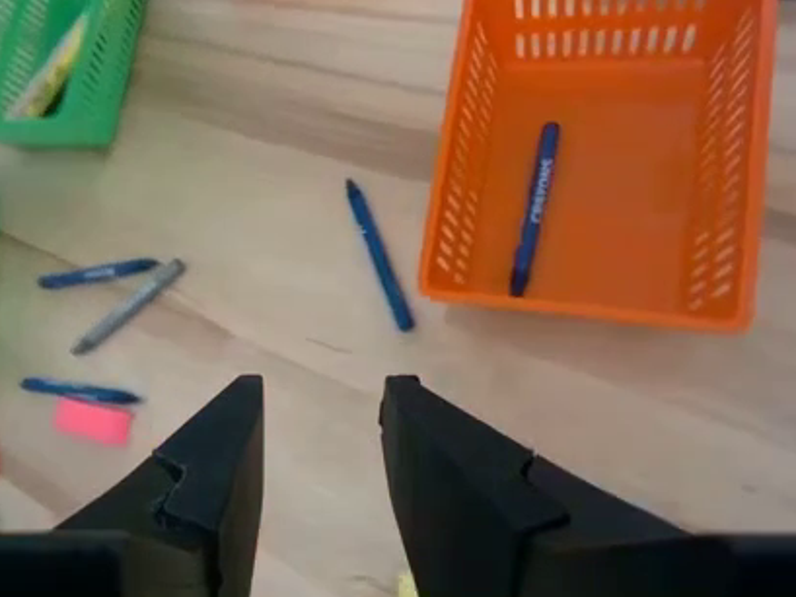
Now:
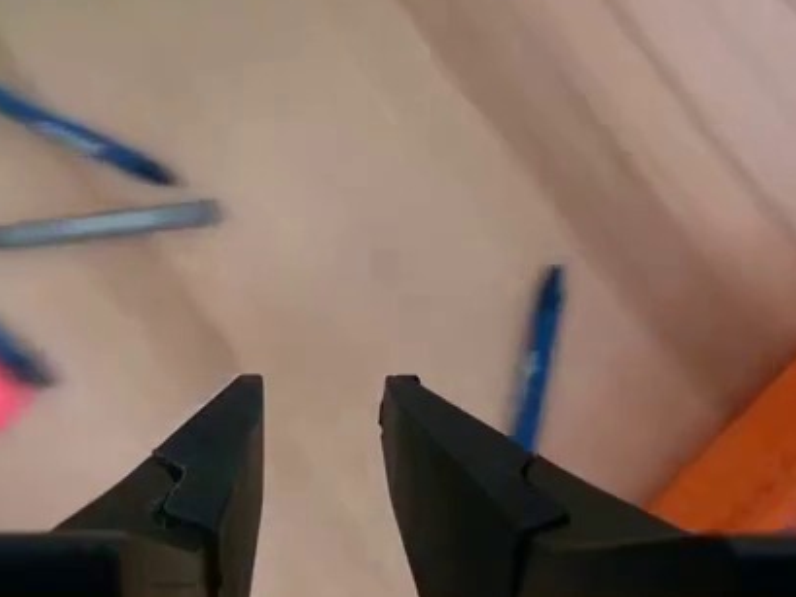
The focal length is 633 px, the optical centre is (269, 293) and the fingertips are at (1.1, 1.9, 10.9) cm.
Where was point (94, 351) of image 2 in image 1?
[156, 370]
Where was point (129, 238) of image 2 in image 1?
[149, 303]
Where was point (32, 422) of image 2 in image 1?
[136, 427]
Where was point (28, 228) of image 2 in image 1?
[99, 326]
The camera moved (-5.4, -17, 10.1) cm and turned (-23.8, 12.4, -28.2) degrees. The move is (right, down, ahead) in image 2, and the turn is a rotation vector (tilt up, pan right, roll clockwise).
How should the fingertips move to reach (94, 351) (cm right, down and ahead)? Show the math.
Same point in image 1: (156, 370)
Lens distortion: small
Corrected for the turn = (156, 370) rotated by (23.8, -12.4, 28.2) degrees = (42, -2)
Shift in y = -2 - 351 = -353 px
Pixels from centre = -2 - 293 = -295 px
Depth = (focal length * move down - pixels from centre * move ahead) / shift = (633 * (-17) - (-295) * 10.1) / (-353) = (-10761 - (-2979.5)) / (-353) = -7781.5 / (-353) = 22.0 cm
Right of the camera = (x - centre x) * depth / focal length = (94 - 269) * 22.0 / 633 = -6.1 cm
Down from the camera = (y - centre y) * depth / focal length = (351 - 293) * 22.0 / 633 = 2.0 cm
Offset = (right, down, depth) - fingertips = (-6.1, 2.0, 22.0) - (1.1, 1.9, 10.9) = (-7.2, 0.1, 11.1) cm
Between the fingers? no
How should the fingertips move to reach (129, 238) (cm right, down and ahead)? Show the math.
Same point in image 1: (149, 303)
Lens distortion: small
Corrected for the turn = (149, 303) rotated by (23.8, -12.4, 28.2) degrees = (64, -83)
Shift in y = -83 - 238 = -321 px
Pixels from centre = -83 - 293 = -376 px
Depth = (focal length * move down - pixels from centre * move ahead) / shift = (633 * (-17) - (-376) * 10.1) / (-321) = (-10761 - (-3797.6)) / (-321) = -6963.4 / (-321) = 21.7 cm
Right of the camera = (x - centre x) * depth / focal length = (129 - 269) * 21.7 / 633 = -4.8 cm
Down from the camera = (y - centre y) * depth / focal length = (238 - 293) * 21.7 / 633 = -1.9 cm
Offset = (right, down, depth) - fingertips = (-4.8, -1.9, 21.7) - (1.1, 1.9, 10.9) = (-5.9, -3.8, 10.8) cm
Between the fingers? no
